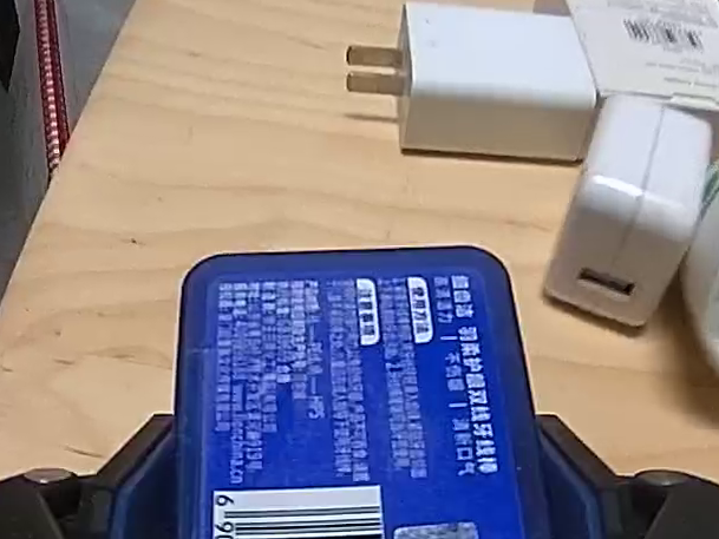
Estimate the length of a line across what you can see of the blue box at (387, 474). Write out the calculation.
Actual span ≈ 5.3 cm
Endpoints: (176, 469), (542, 478)
Apparent span = √((542 − 176)² + (478 − 469)²) = 366 px
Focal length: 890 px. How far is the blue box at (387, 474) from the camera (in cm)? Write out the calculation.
Distance from the camera = focal length × actual span / apparent span = 890 × 5.3 / 366 = 12.9 cm
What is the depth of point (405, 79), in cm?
23.4
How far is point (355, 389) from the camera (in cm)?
13.2
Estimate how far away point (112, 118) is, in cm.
23.7
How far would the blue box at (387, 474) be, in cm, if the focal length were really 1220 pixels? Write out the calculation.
Distance from the camera = focal length × actual span / apparent span = 1220 × 5.3 / 366 = 17.7 cm
